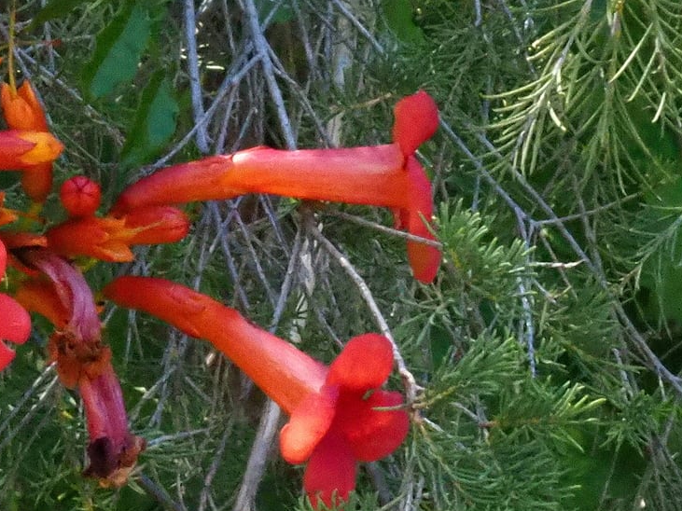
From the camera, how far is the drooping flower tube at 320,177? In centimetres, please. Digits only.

66.4

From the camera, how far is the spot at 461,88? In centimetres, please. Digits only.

79.8

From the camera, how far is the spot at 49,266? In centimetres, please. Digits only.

64.1

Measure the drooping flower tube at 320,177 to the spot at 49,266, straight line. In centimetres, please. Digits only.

7.5

